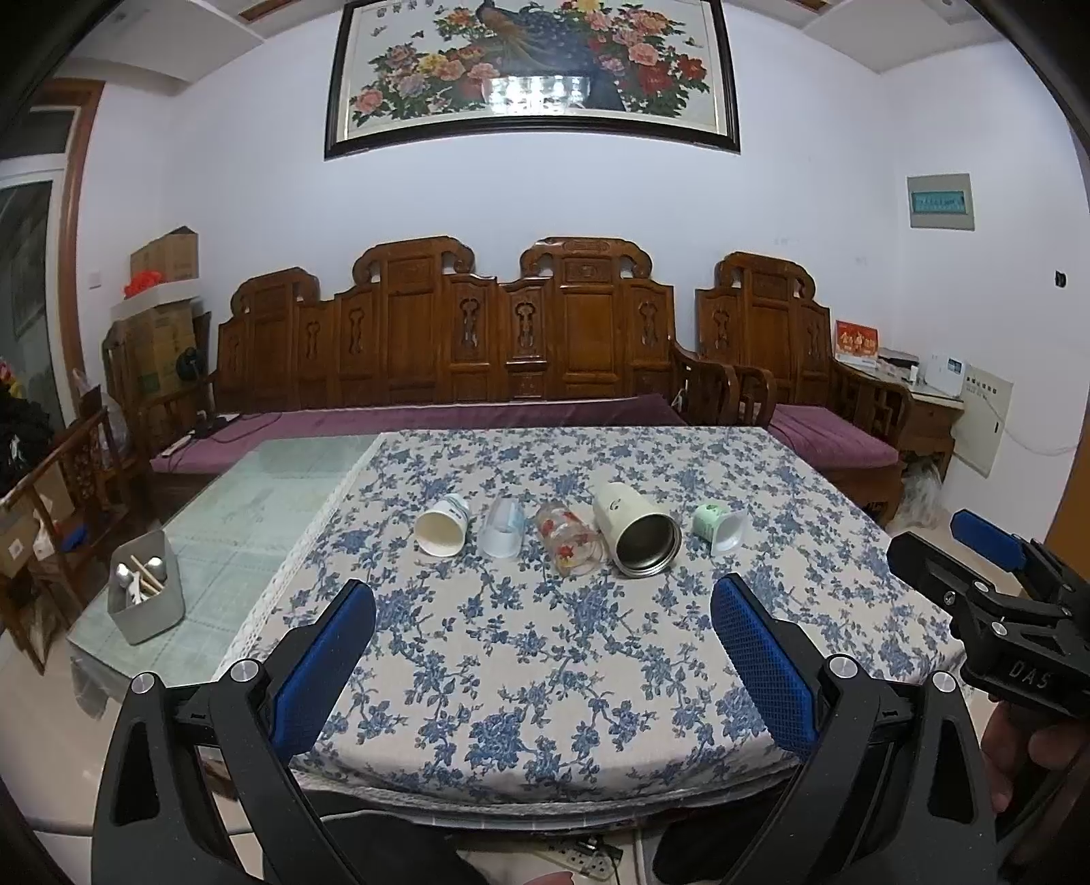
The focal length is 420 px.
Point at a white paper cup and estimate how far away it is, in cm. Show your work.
Location: (443, 526)
Endpoints: (428, 508), (462, 549)
Span in the image = sqrt((462 - 428)**2 + (549 - 508)**2) = 53 px
Real span ~ 7.0 cm
Distance from the camera = focal length * real span / span in the image = 420 * 7.0 / 53 = 55.5 cm
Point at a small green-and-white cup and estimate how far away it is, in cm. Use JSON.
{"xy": [718, 526], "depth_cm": 53.3}
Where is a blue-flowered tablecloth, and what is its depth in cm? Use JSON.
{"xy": [532, 668], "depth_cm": 38.8}
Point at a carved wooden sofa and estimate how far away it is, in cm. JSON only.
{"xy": [476, 340], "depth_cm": 158.7}
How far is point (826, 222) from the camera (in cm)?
141.0
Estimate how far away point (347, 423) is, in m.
1.434
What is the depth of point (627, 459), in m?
0.842
